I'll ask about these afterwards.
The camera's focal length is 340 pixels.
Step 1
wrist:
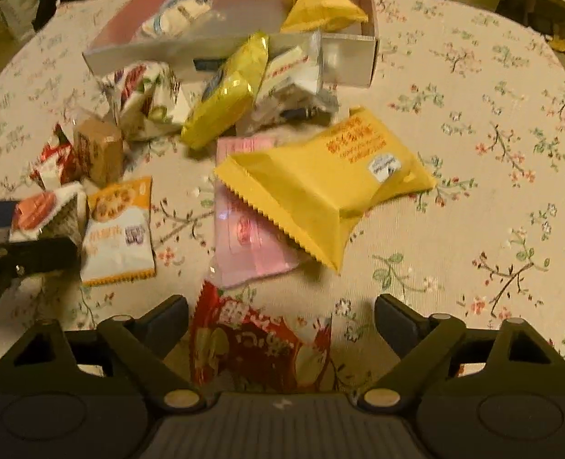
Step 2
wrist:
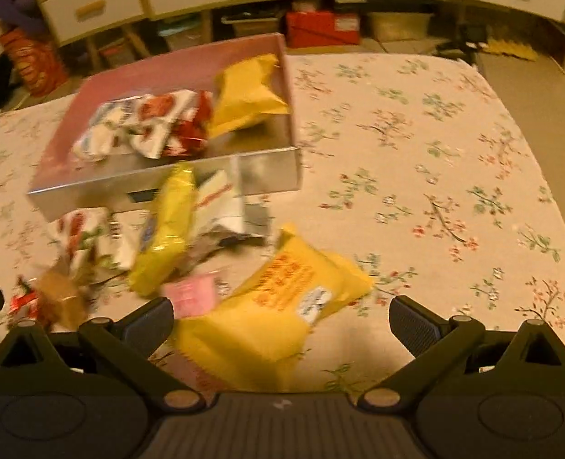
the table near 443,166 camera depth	27.5 centimeters
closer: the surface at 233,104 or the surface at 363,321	the surface at 363,321
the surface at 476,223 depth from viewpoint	24.2 centimeters
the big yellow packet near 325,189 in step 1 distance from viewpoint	14.8 centimeters
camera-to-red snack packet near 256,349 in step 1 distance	14.1 centimeters
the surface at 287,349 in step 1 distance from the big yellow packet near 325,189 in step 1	7.2 centimeters
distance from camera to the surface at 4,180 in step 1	25.1 centimeters
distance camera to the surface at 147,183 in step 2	25.3 centimeters
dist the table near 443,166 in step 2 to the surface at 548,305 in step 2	15.2 centimeters
